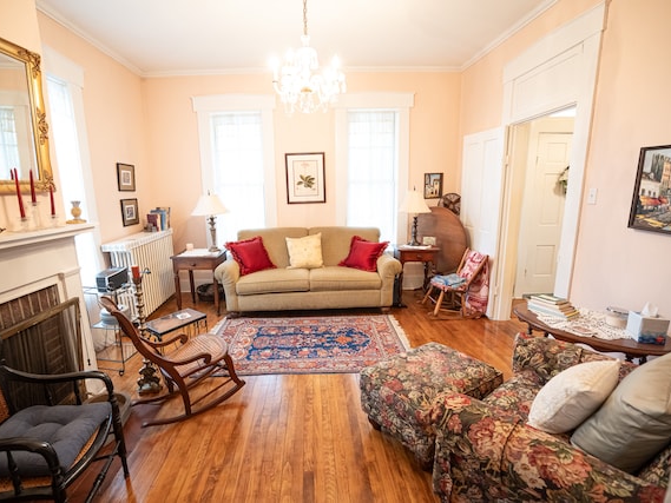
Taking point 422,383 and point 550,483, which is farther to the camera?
point 422,383

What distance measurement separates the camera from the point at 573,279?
8.60 ft

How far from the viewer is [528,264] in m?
4.37

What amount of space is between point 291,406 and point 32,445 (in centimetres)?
139

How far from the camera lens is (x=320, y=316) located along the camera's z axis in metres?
3.71

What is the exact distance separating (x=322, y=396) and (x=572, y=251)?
2.15 m

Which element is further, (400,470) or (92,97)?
(92,97)

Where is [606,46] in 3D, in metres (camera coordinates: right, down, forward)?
(1.76, -1.34, 2.25)

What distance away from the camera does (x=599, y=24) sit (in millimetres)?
2265

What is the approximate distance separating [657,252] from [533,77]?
71.5 inches

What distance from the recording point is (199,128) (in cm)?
417

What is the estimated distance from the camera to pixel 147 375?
92.8 inches

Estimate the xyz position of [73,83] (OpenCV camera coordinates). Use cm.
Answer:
(-233, -150, 282)

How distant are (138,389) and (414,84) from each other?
441 cm

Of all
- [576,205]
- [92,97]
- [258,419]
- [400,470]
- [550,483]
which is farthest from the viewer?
[92,97]

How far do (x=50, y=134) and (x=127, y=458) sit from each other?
2.03 metres

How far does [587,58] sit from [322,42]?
2286mm

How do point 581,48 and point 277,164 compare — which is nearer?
point 581,48

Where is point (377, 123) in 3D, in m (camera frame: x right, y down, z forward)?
(0.55, -1.70, 4.40)

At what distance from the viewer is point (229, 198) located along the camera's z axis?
4.45m

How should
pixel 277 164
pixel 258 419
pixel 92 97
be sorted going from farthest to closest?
pixel 277 164 > pixel 92 97 > pixel 258 419

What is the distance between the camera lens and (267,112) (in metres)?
4.18

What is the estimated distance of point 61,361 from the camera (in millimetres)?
2014
